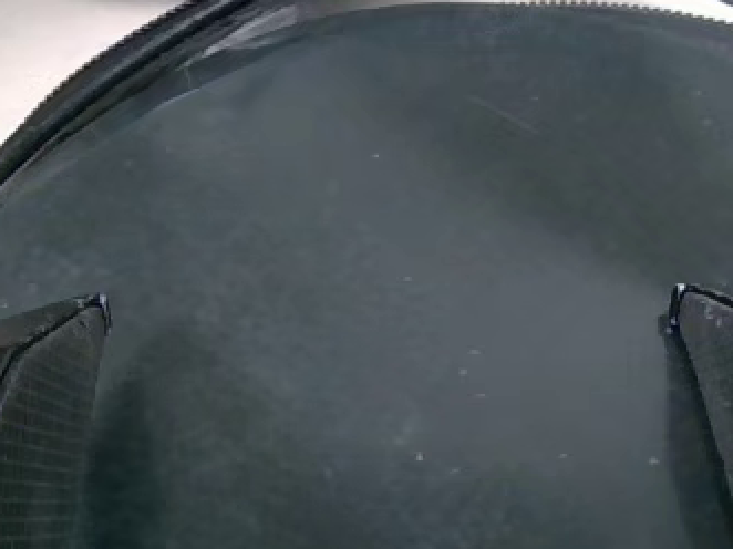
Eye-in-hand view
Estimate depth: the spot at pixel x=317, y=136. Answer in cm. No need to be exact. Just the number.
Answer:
12
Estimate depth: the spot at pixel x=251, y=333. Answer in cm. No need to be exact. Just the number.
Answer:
11
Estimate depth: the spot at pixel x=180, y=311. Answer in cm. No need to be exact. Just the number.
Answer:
11
